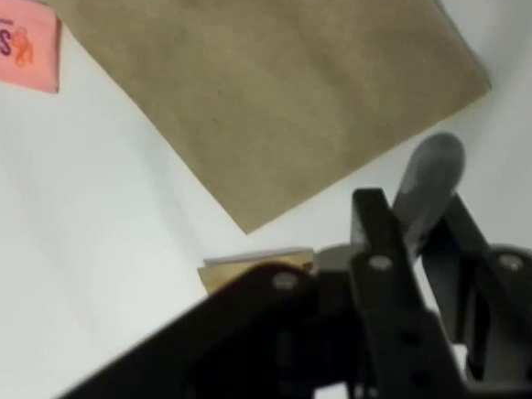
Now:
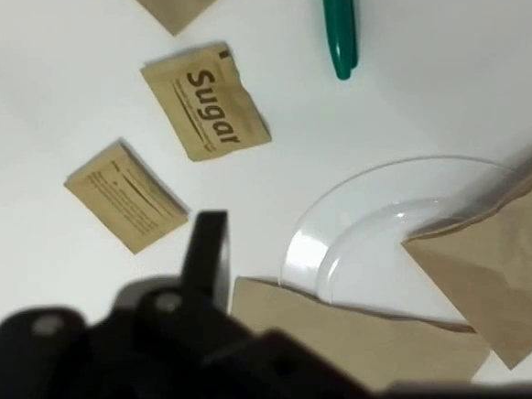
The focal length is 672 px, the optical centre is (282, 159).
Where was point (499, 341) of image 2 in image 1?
out of view
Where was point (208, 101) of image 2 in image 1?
hidden
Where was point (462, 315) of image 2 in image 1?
out of view
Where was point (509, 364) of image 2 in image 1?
out of view
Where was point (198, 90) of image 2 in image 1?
hidden
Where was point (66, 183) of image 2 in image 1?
hidden
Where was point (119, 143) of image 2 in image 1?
hidden
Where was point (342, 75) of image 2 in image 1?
hidden
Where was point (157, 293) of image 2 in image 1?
on the gripper
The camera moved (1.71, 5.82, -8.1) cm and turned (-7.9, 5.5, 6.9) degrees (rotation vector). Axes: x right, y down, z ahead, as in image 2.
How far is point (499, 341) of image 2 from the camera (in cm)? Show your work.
Match in image 1: out of view, so can't triangulate
Estimated depth ≈ 41.9 cm
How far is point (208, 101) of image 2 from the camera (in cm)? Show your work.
Match in image 1: hidden, so can't triangulate
Estimated depth ≈ 35.3 cm
